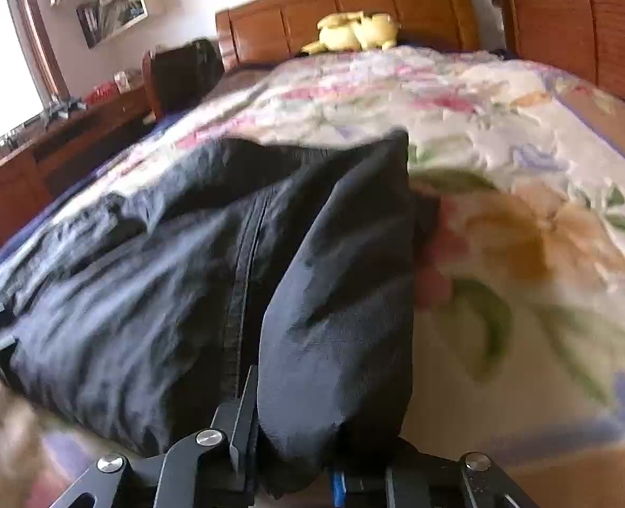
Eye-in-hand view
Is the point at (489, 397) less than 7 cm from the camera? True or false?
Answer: false
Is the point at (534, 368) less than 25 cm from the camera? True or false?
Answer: true
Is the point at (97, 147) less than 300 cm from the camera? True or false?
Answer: true
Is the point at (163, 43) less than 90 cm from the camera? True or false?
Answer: false
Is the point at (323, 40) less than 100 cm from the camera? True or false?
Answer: false
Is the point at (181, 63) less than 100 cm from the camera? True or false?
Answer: false
